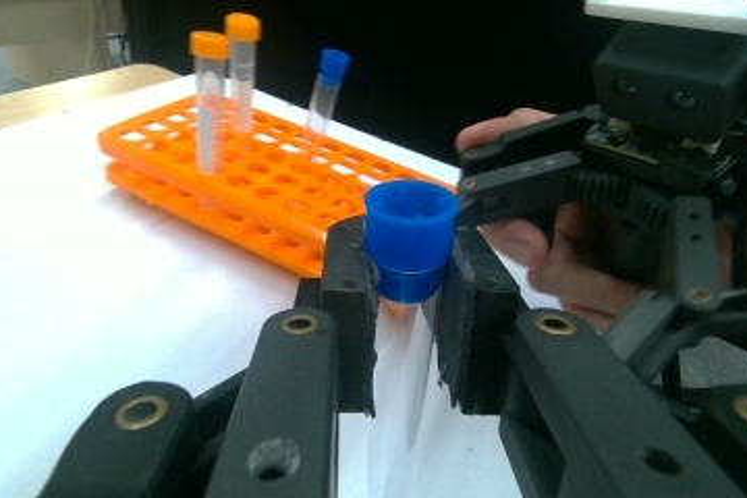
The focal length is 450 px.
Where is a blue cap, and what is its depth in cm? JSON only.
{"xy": [403, 235], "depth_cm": 8.8}
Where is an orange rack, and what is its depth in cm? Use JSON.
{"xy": [289, 183], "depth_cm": 31.4}
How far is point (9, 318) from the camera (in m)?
0.237
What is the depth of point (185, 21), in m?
1.279
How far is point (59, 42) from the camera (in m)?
1.577
